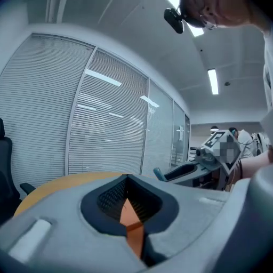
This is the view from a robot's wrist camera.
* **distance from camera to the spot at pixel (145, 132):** 51.8 inches.
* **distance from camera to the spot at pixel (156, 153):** 61.0 inches.
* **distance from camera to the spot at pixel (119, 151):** 39.8 inches.
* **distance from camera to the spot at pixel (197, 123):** 123.2 inches.
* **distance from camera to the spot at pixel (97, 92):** 31.5 inches.
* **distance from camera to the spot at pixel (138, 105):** 48.0 inches.
